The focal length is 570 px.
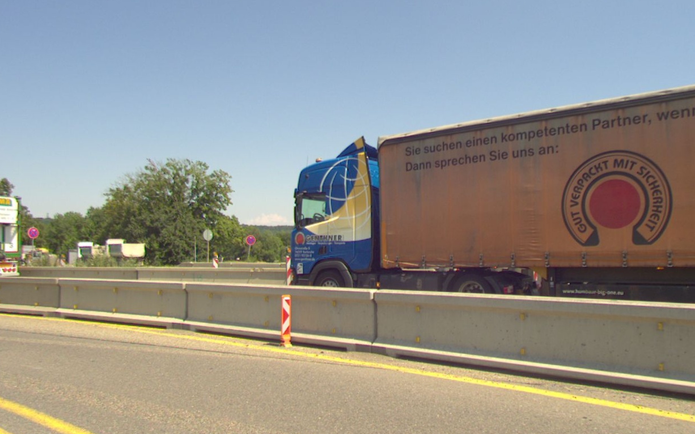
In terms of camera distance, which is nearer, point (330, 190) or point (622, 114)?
point (622, 114)

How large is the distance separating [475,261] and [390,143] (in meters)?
3.27

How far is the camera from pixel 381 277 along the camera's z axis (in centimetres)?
1254

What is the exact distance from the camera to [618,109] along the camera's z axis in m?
9.64

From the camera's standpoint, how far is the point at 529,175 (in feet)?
34.8

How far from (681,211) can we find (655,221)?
0.42m

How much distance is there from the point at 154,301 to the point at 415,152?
6.00m

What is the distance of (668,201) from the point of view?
29.8ft

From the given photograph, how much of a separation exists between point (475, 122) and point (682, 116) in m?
3.72

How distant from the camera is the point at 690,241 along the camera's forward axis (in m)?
8.83

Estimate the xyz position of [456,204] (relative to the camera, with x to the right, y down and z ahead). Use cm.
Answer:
(226, -25, 1156)

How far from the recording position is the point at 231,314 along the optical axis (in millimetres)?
8869

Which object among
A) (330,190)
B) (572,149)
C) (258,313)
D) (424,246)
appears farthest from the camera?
(330,190)

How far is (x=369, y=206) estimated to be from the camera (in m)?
12.8

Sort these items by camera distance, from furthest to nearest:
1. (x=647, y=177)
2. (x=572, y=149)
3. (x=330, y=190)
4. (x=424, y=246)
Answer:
1. (x=330, y=190)
2. (x=424, y=246)
3. (x=572, y=149)
4. (x=647, y=177)

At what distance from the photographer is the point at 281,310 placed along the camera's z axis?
8.08 m

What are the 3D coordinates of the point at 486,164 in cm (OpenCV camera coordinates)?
(278, -103, 1120)

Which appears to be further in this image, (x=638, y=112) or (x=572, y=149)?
(x=572, y=149)

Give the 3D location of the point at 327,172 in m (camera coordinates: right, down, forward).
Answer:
(-0.45, -1.03, 13.72)

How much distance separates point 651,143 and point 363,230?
613 centimetres

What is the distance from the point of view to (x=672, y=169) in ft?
29.7

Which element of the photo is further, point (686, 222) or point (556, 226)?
point (556, 226)

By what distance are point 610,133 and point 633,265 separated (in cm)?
226
